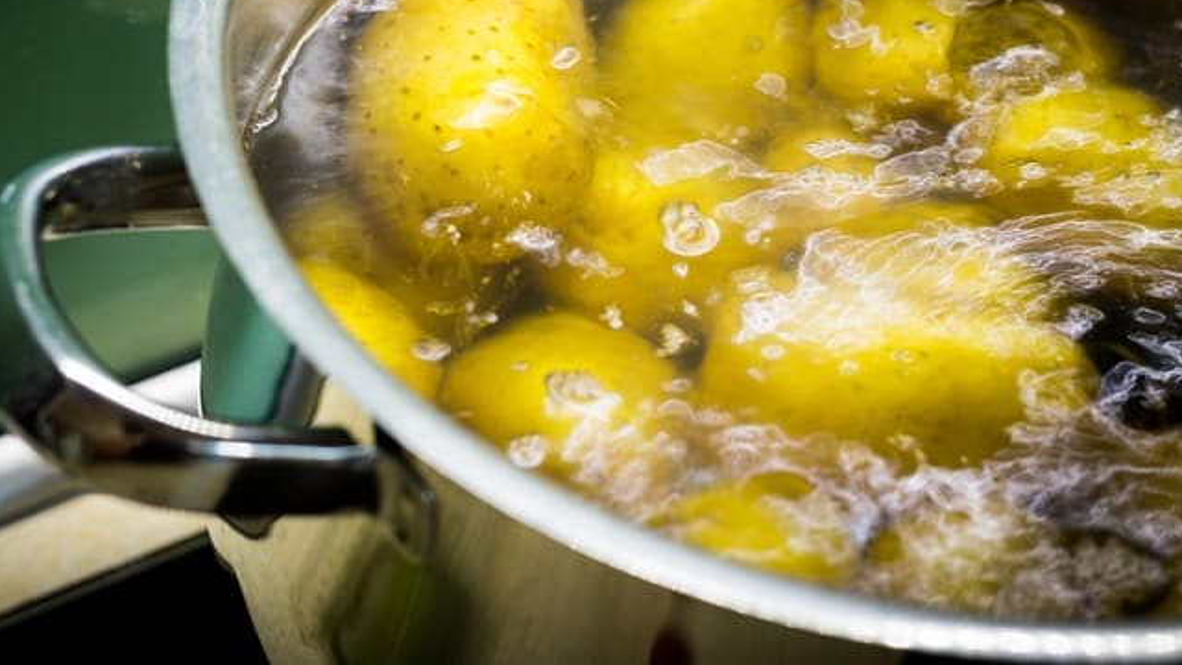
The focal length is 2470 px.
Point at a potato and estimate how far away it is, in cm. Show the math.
Position in the image: (891, 344)
Endpoints: (710, 340), (1083, 355)
Apparent size = sqrt((1083 - 710)**2 + (355 - 340)**2) = 373 px
Actual size ~ 7.5 cm
Depth = focal length * actual size / apparent size = 2470 * 7.5 / 373 = 49.7 cm
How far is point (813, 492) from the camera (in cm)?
46.9
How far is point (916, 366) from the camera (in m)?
0.489
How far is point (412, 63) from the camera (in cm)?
53.4
